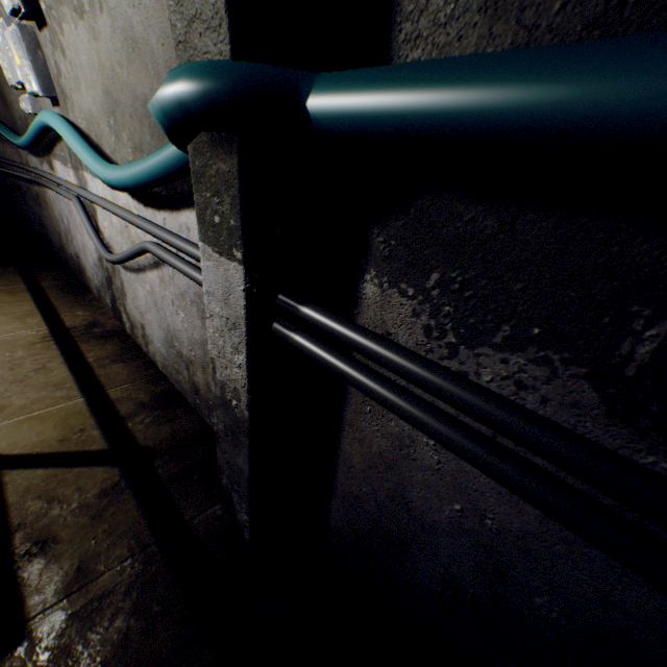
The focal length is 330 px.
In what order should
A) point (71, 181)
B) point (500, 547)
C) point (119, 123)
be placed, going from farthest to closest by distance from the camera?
point (71, 181), point (119, 123), point (500, 547)

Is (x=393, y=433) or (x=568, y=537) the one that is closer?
(x=568, y=537)

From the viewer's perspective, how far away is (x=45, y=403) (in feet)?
6.91

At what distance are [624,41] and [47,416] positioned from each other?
2.76m

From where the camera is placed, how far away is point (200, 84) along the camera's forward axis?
0.68 m

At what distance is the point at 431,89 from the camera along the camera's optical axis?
0.50m

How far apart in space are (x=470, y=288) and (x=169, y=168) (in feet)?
3.76

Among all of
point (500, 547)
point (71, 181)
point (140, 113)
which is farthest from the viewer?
point (71, 181)

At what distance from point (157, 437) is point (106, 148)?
183 centimetres

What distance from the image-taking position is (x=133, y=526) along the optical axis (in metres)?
1.49

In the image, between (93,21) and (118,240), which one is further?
(118,240)

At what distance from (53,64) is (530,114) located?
3.33 m

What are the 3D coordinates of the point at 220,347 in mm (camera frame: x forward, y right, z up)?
(1165, -395, -49)

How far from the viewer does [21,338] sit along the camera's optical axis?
274cm

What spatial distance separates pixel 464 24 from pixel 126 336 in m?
3.20

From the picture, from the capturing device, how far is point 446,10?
583 mm

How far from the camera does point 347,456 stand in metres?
1.17

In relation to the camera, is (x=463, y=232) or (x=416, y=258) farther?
(x=416, y=258)

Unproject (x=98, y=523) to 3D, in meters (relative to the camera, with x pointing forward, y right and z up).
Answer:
(1.48, -1.05, -0.85)

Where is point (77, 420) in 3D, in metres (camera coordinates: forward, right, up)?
(2.01, -1.54, -0.52)

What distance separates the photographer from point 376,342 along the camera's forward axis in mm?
794

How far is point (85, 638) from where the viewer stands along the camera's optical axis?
44.8 inches

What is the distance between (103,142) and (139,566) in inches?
93.7
